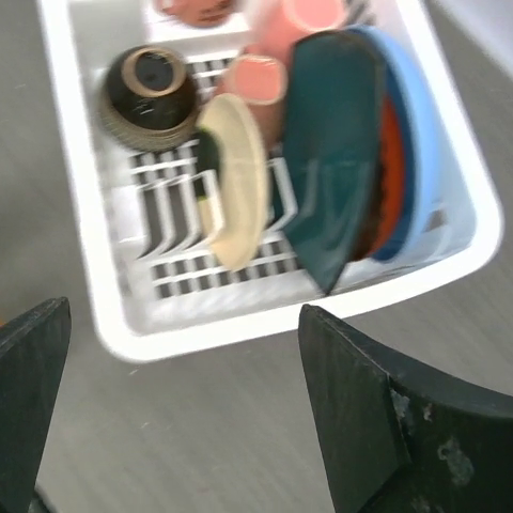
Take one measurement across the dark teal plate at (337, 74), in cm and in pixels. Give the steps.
Real size ~ 18.2 cm
Edge pixels: (315, 282), (342, 32)
Size in pixels = sqrt((342 - 315)**2 + (282 - 32)**2) = 251 px
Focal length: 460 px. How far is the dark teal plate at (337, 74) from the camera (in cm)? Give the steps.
Depth = focal length * real size / size in pixels = 460 * 18.2 / 251 = 33.4 cm
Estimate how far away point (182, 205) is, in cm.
47.8
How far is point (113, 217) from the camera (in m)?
0.420
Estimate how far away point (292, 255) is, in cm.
47.4
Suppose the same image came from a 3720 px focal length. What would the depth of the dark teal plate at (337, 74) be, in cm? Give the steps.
Depth = focal length * real size / size in pixels = 3720 * 18.2 / 251 = 269.7 cm
